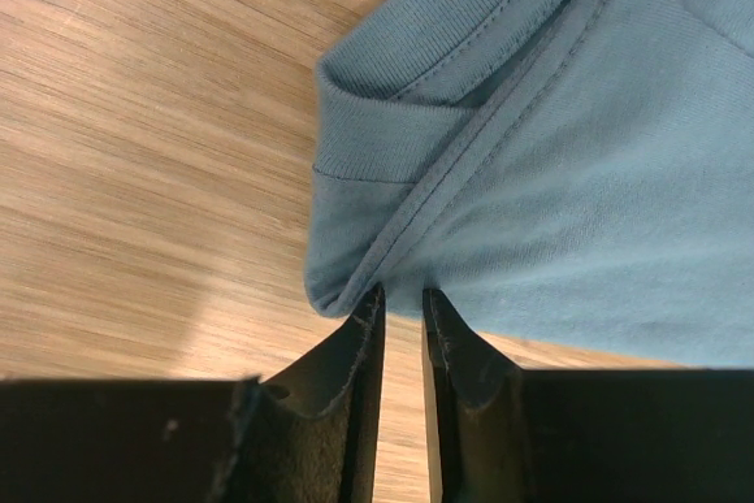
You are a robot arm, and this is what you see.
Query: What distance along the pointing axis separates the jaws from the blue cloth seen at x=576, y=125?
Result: roughly 0.022 metres
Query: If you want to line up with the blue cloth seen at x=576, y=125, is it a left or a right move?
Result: right
